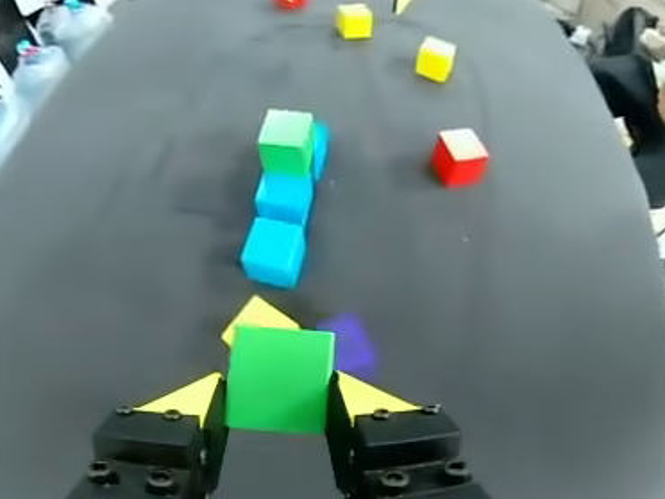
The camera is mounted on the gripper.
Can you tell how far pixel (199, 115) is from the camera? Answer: Around 0.310 meters.
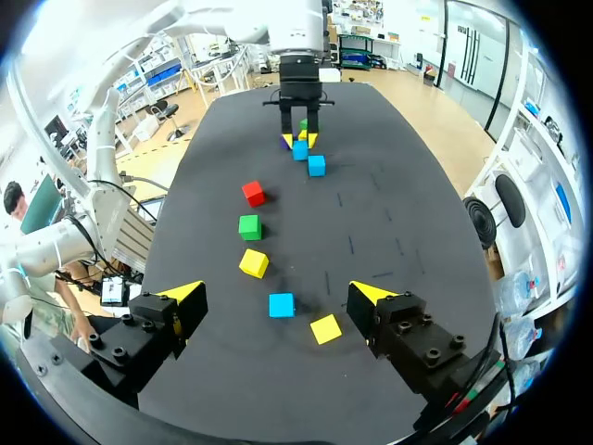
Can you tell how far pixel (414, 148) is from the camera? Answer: Around 0.402 meters.
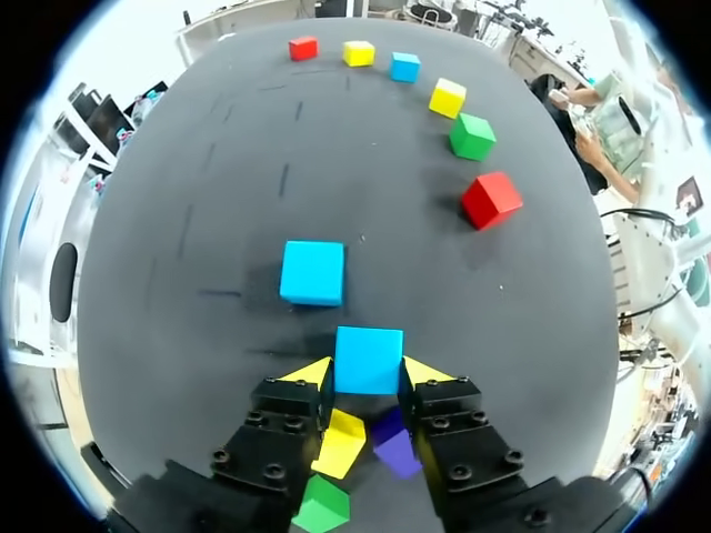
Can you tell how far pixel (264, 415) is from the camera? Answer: Around 0.062 meters.
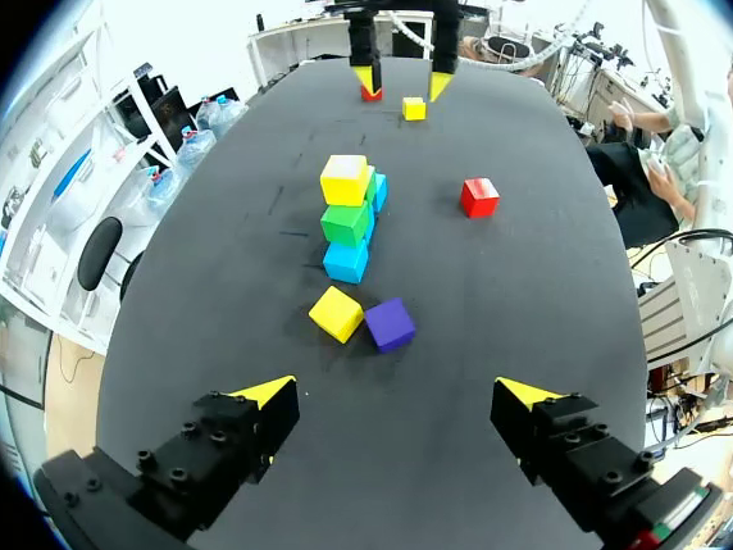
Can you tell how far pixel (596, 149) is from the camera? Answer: Around 0.669 meters.
